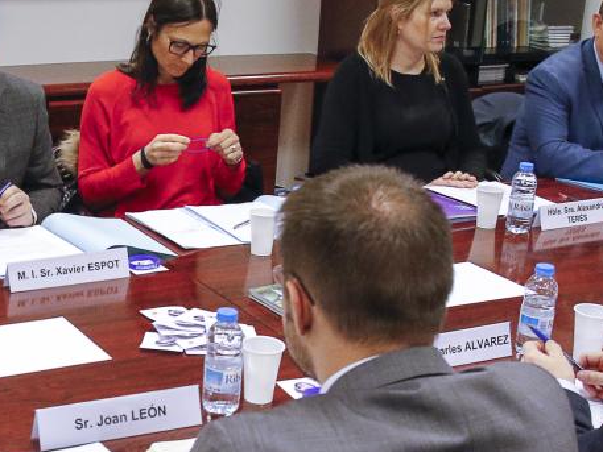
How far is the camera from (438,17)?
369 cm

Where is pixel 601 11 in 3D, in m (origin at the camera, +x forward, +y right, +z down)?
(3.92, 0.97, -0.70)

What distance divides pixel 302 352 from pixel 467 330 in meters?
0.83

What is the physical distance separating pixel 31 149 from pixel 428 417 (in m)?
2.11

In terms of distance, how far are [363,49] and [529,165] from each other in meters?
0.88

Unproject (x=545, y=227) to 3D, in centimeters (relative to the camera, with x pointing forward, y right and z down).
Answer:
(313, 64, 1)

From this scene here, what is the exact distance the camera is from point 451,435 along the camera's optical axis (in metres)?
1.22

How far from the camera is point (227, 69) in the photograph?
199 inches

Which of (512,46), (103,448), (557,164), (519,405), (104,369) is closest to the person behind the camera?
(519,405)

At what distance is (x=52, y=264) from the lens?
7.80ft

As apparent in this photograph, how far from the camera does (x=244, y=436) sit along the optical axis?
1182 mm

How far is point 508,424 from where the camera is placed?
1.26 meters

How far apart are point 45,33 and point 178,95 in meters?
1.57

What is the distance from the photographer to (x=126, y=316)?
88.3 inches

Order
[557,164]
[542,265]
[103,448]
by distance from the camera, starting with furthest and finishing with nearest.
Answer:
1. [557,164]
2. [542,265]
3. [103,448]

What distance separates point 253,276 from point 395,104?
1.34 m

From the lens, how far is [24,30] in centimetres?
468

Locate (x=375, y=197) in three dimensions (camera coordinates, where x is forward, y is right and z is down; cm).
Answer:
(136, 8, -3)

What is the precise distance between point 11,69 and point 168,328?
9.29ft

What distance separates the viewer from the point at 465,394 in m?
1.27

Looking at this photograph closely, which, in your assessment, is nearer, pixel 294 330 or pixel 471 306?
pixel 294 330

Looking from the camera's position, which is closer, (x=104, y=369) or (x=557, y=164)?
(x=104, y=369)

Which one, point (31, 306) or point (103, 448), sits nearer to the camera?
point (103, 448)
